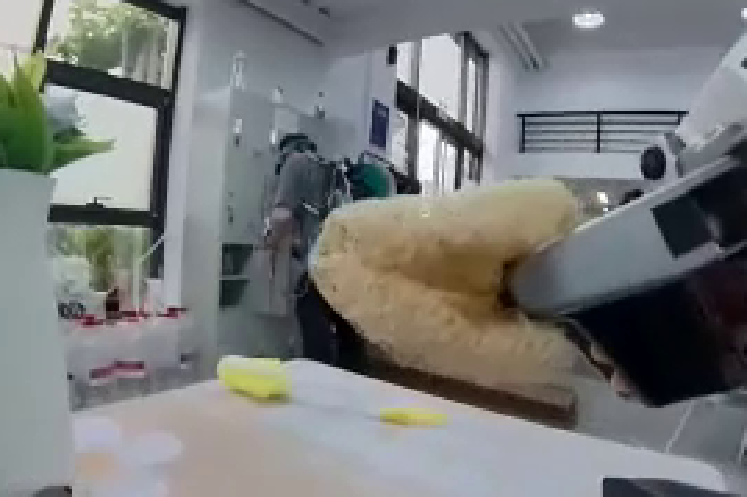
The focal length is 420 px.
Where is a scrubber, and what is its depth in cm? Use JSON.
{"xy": [434, 279], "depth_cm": 14.0}
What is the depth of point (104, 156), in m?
2.42
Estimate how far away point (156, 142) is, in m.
2.67
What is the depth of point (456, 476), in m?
0.36
